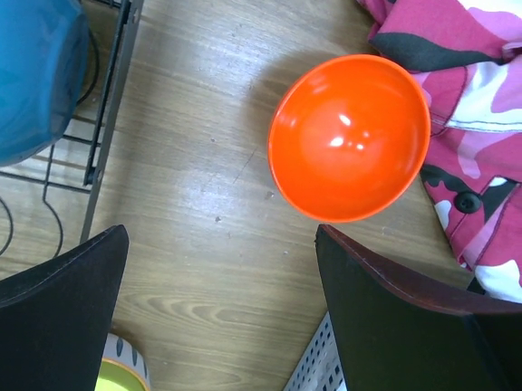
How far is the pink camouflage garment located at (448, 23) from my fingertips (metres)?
About 0.196 m straight-line.
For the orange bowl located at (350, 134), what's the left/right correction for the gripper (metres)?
Estimate: 0.091 m to the right.
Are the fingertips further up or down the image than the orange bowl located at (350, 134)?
In the image, the fingertips appear further down.
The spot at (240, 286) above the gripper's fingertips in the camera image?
No.
